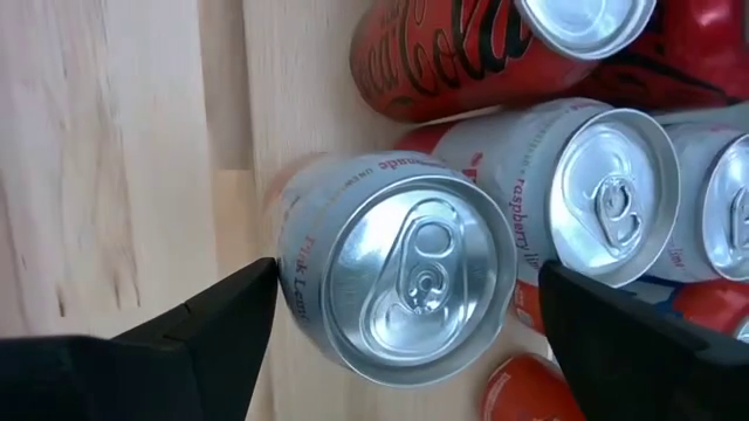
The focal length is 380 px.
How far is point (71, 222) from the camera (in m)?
0.204
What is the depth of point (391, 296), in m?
0.091
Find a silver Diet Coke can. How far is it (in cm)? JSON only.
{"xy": [570, 159], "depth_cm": 10.5}
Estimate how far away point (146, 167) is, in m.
0.213
